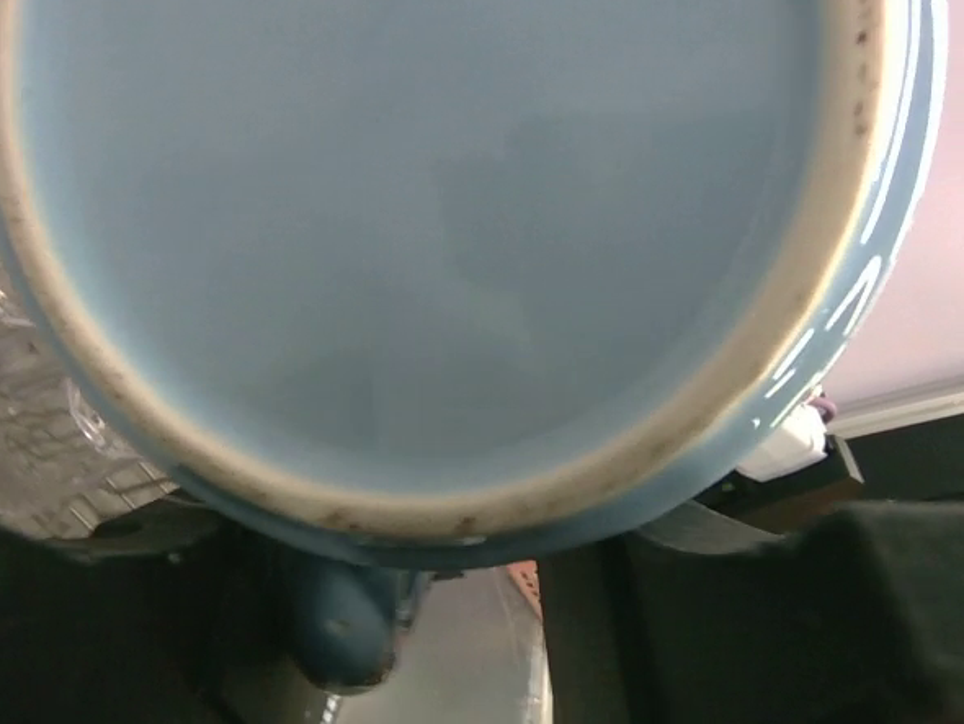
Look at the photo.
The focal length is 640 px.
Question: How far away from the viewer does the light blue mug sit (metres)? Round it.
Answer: 0.06 meters

